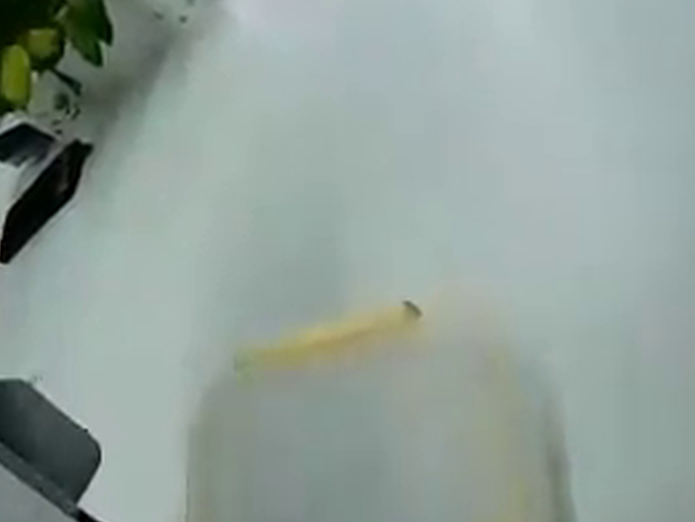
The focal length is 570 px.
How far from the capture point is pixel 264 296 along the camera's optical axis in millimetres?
289

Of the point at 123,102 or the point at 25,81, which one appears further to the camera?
the point at 123,102

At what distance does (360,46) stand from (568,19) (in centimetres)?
13.8

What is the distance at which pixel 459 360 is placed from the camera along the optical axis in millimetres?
212

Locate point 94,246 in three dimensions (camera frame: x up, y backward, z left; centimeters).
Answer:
(2.0, -44.1, 21.3)

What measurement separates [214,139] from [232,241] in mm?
111

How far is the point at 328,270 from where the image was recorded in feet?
0.90

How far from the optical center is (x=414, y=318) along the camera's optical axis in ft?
0.76

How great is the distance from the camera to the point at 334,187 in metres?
0.30

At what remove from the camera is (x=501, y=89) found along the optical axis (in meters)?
0.27

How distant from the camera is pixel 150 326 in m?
0.34

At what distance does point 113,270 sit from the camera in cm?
40.1

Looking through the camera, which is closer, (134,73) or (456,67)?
(456,67)

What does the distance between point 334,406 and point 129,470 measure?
0.15m

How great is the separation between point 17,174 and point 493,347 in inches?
31.26

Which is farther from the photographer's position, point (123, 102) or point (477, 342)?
point (123, 102)

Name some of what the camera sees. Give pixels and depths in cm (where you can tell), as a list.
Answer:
- yellow latch (328, 334): 25.4 cm
- clear plastic container (395, 478)

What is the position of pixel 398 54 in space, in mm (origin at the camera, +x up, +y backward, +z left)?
(128, -332, -26)
